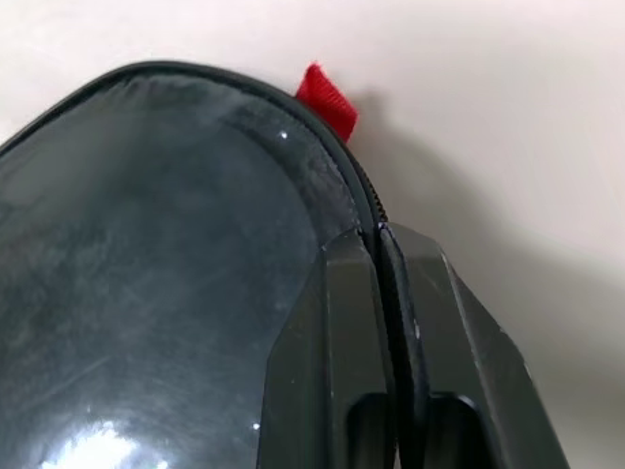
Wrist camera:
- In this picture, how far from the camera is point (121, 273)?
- 12.5cm
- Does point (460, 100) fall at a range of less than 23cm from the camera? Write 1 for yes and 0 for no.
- 1
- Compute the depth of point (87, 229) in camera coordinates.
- 13.5cm
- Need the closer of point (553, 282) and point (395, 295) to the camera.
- point (395, 295)
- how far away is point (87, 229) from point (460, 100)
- 10.5cm
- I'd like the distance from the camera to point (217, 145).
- 12.6cm
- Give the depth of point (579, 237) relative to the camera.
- 12.4cm
